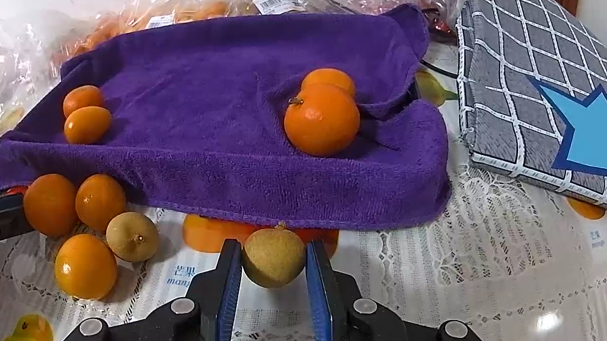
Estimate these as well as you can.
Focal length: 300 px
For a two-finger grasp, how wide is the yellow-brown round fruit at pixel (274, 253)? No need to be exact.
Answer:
1 in
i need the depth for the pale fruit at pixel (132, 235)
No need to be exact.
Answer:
5 in
